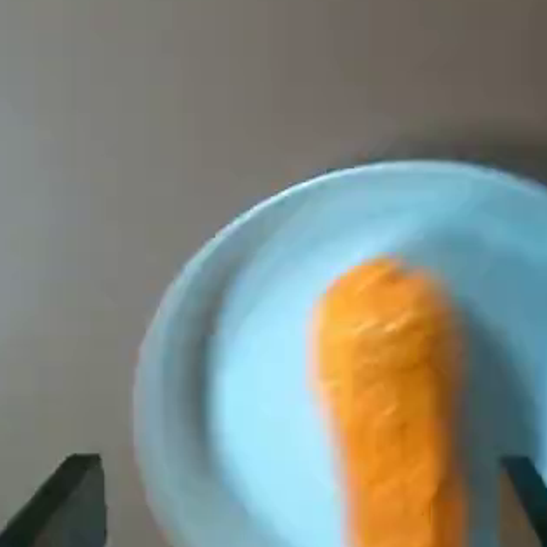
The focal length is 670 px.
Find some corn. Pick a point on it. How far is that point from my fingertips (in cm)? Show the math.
Where the fingertips would meet: at (305, 462), depth ≈ 15.6 cm
Corn: at (396, 504), depth ≈ 20.9 cm
Ahead = object depth − fingertip depth = 20.9 − 15.6 = 5.3 cm
Right of the fingertips ≈ 2.5 cm
Down from the fingertips ≈ 3.2 cm
Distance = √(ahead² + right² + down²) = √(5.3² + 2.5² + 3.2²) = 6.7 cm
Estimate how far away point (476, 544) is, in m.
0.25
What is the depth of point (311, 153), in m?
0.23
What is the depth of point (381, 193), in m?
0.22
